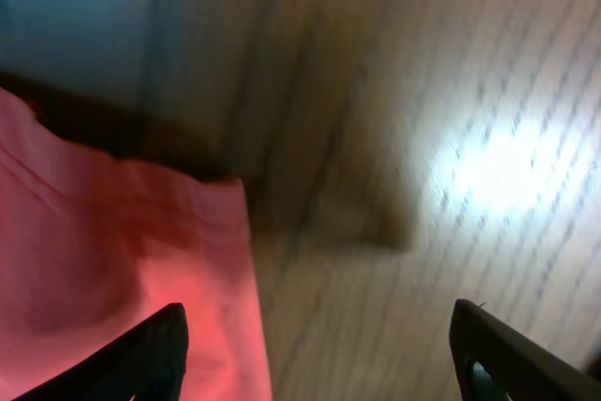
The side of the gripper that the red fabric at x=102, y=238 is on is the left.
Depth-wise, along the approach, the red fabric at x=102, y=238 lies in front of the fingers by 2.0 centimetres.
